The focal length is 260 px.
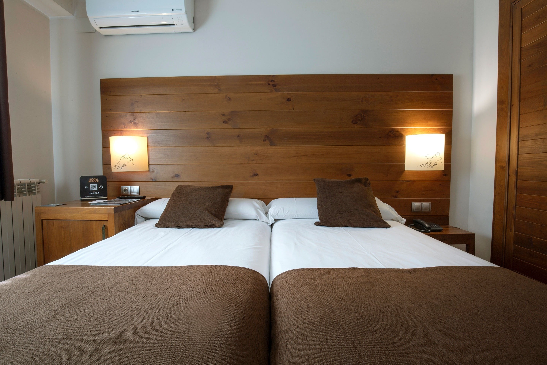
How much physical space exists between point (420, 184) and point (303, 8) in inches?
71.5

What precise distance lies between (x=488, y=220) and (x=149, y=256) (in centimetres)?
248

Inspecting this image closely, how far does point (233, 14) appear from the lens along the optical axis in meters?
2.22

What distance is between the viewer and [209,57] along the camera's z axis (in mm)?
2238

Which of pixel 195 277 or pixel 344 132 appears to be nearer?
pixel 195 277

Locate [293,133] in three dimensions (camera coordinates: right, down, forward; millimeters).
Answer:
(173, -421, 2229)

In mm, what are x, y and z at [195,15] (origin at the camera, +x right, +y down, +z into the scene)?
(-674, -1438, 2221)

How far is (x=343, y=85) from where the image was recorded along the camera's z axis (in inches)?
86.5

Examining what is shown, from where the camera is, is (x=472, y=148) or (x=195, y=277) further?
(x=472, y=148)

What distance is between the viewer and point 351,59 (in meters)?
2.21

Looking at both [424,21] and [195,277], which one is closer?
[195,277]

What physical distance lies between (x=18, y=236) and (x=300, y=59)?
2.59 meters

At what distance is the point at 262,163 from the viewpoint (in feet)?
7.38

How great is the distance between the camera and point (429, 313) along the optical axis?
687mm

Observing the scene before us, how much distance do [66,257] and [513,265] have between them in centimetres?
280

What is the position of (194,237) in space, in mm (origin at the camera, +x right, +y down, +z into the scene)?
(-453, 319, 1483)

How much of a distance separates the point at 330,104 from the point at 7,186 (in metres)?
2.42

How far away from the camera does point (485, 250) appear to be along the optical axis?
83.2 inches

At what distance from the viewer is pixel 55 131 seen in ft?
7.59

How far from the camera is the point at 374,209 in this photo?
1.76m

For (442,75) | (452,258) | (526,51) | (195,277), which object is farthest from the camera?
(442,75)

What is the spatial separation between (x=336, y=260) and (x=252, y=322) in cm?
52

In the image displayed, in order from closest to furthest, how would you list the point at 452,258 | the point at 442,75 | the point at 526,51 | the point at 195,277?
the point at 195,277
the point at 452,258
the point at 526,51
the point at 442,75
